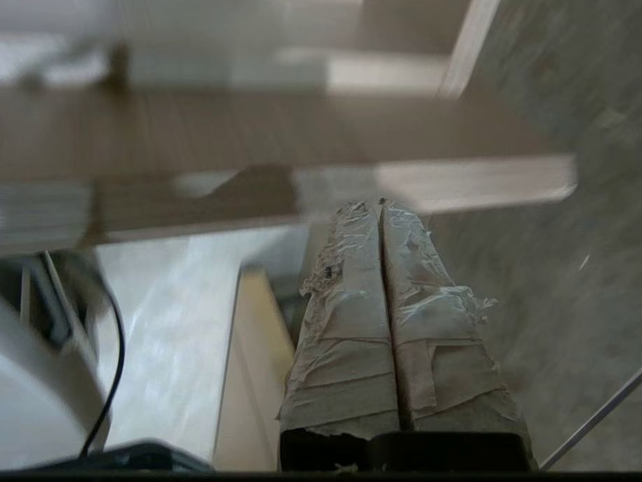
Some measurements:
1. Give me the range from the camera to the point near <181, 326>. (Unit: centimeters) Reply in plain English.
Depth: 84.6 cm.
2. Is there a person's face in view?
No, no face is visible.
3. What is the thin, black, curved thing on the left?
A cable
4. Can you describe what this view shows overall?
Two gripper fingers wrapped in worn, peeling tape point toward a blurry brown wooden piece that crosses the upper part of the view. Below and to the left are a pale, shiny surface, a tan panel and a black cable. A grey, speckled surface fills the right side.
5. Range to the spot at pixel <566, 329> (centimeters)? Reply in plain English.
Maybe 30.9 cm.
